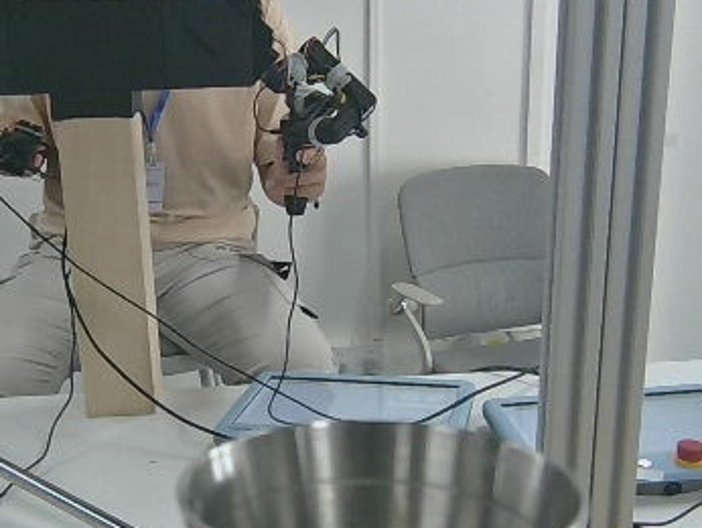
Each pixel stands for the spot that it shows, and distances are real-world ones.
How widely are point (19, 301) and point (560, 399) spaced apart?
1.10 m

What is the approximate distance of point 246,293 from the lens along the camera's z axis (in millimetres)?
1511

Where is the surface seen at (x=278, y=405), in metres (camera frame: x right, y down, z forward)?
(-0.091, 0.178, 1.184)

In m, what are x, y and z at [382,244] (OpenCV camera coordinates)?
(0.085, -0.052, 2.586)

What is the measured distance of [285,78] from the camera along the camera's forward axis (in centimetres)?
120.6

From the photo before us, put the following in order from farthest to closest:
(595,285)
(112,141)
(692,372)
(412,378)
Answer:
1. (692,372)
2. (412,378)
3. (112,141)
4. (595,285)

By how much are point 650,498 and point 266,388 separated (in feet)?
1.63

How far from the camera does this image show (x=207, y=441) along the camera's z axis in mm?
1157

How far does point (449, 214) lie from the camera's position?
7.975 ft

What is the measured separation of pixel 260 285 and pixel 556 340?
968 millimetres

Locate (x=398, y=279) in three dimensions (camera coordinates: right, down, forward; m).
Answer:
(0.131, 0.043, 2.620)

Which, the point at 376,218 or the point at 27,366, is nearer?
the point at 27,366

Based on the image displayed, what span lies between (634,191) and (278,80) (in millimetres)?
697

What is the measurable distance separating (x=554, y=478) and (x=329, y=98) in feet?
3.27

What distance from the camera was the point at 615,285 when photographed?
59.5 centimetres

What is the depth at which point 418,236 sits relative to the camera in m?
2.41

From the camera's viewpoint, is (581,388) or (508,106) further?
(508,106)

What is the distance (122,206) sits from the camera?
3.863ft

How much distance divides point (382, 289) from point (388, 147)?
15.34 inches

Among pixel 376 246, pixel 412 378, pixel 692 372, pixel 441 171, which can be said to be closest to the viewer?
pixel 412 378

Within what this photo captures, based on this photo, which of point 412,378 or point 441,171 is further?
point 441,171

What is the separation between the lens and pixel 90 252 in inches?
46.65

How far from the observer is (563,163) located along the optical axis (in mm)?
582
